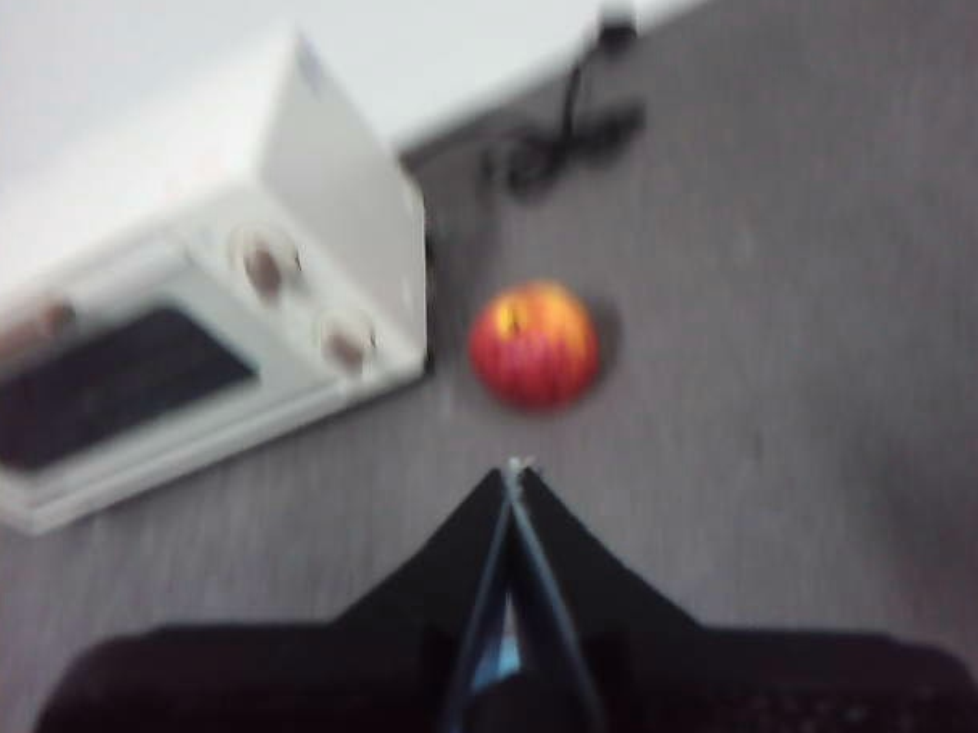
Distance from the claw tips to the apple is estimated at 0.274 m.
